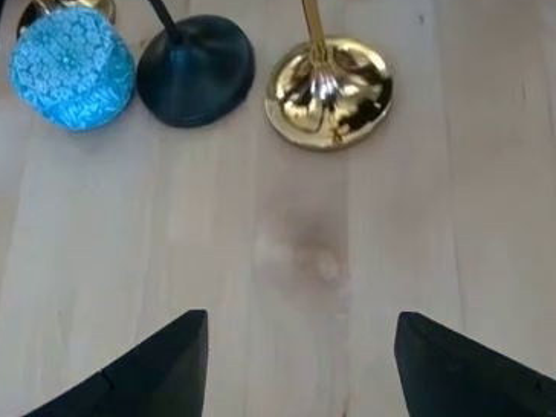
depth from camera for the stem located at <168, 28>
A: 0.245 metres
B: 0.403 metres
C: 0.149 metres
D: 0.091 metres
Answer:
A
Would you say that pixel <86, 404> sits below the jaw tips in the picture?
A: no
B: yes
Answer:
B
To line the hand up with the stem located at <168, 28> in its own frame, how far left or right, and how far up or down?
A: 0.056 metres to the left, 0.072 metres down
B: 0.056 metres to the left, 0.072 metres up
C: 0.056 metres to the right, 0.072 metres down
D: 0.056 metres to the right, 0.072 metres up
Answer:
B
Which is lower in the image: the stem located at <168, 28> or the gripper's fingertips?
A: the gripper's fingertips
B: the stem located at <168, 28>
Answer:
A
